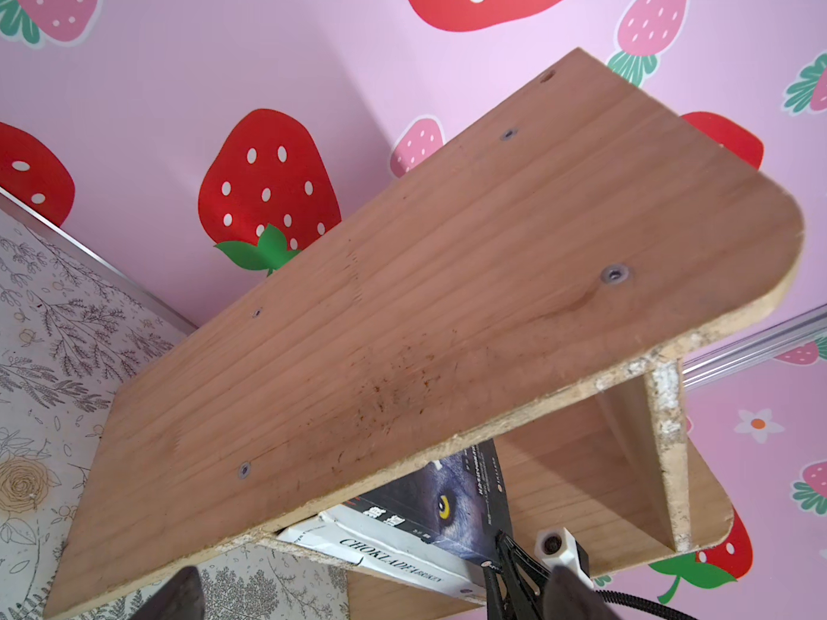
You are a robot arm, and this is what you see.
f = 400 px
How far forward must the end effector still travel before its fingertips draw level with the thick white book at pixel 340,532?
=> 10.7 centimetres
How much further along its pointing direction must the tool tip go to reach the level of the dark book at pixel 447,503?
=> 17.6 centimetres
Which way, and how far, should the hand shift sideways to be centered on the thick white book at pixel 340,532?
=> Left 2.0 centimetres
Work out how far left or right the dark book at pixel 447,503 is from the claw.
=> Right 5.9 centimetres
